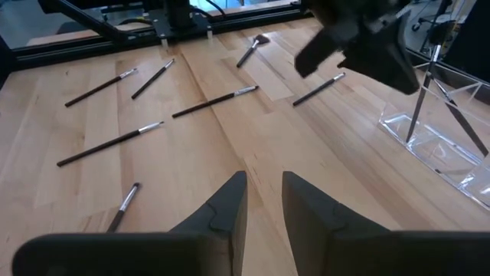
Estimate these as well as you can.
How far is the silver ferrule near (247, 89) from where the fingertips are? around 12.9in
